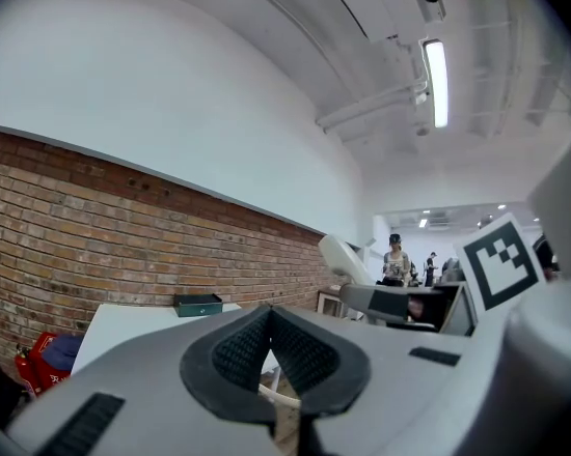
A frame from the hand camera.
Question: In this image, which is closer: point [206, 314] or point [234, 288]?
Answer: Point [206, 314].

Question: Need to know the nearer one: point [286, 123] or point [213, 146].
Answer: Point [213, 146].

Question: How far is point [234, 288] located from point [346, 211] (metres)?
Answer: 1.96 m.

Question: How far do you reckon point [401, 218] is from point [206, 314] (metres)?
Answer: 5.57 m.

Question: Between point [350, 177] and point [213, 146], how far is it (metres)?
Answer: 2.49 m.

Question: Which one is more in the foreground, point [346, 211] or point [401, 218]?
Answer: Point [346, 211].

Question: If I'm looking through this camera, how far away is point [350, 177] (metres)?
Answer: 2.68 m.

